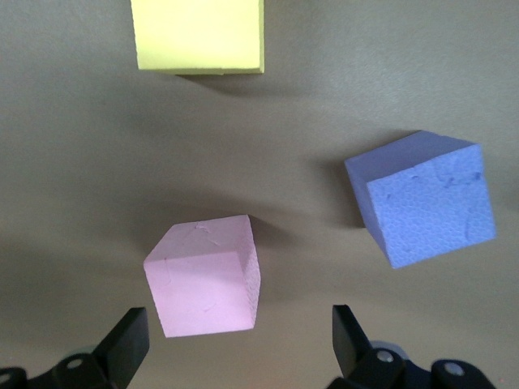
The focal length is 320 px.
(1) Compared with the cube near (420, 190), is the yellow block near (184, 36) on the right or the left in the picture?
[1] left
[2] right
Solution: 1
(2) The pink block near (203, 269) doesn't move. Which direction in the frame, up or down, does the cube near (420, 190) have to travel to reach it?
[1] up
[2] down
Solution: 2
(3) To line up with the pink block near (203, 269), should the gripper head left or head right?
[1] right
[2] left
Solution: 2
